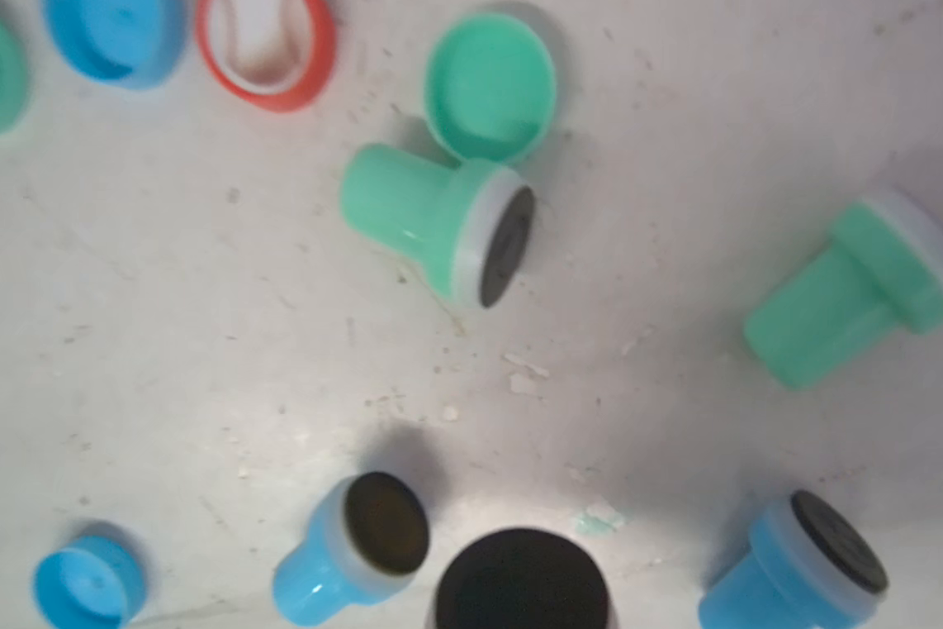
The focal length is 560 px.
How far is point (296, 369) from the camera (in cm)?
13.5
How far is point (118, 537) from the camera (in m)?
0.15
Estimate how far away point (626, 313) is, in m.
0.12
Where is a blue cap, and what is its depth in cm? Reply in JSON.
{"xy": [114, 10], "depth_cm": 11.9}
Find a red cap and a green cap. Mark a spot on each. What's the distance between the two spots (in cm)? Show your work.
Red cap: at (267, 30), depth ≈ 11.2 cm
Green cap: at (490, 86), depth ≈ 11.4 cm
Offset in the image plane ≈ 4.6 cm
Depth offset = 11.4 − 11.2 = 0.2 cm
Distance = √(offset in the image plane² + depth offset²) = √(4.6² + 0.2²) = 4.6 cm
